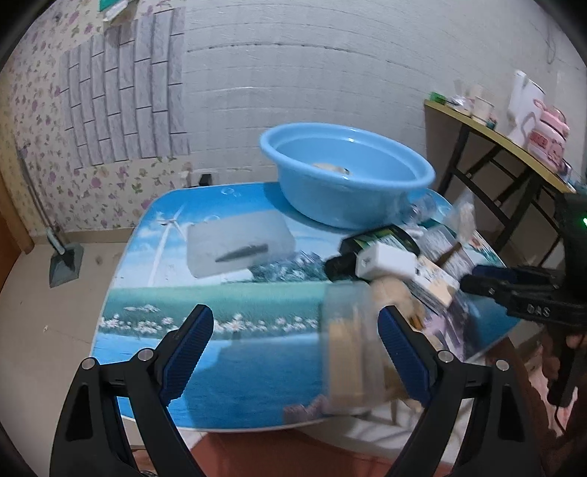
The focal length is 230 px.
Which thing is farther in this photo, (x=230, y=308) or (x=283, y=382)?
(x=230, y=308)

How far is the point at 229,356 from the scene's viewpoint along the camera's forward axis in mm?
164

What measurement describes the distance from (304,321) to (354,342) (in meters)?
0.055

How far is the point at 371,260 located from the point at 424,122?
86.5 cm

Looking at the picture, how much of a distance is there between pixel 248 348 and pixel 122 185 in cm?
100.8

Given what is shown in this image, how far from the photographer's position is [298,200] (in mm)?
287

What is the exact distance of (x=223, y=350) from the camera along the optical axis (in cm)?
16.8

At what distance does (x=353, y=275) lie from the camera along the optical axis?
0.234 metres

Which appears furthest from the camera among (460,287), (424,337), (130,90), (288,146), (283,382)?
(130,90)

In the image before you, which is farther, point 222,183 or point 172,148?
point 222,183

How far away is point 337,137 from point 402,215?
7.56 inches

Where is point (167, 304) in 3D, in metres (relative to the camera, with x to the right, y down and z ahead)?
(-0.124, 0.065, 0.195)

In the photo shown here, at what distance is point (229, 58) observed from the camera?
0.545 metres

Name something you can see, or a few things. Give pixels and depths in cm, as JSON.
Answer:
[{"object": "frosted plastic box", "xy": [237, 246], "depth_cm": 22.3}]

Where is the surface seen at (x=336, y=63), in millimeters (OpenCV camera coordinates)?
(141, -583, 585)

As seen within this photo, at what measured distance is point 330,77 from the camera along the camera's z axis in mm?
621

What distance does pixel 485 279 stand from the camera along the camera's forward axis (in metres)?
0.150

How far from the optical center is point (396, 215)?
0.303 metres
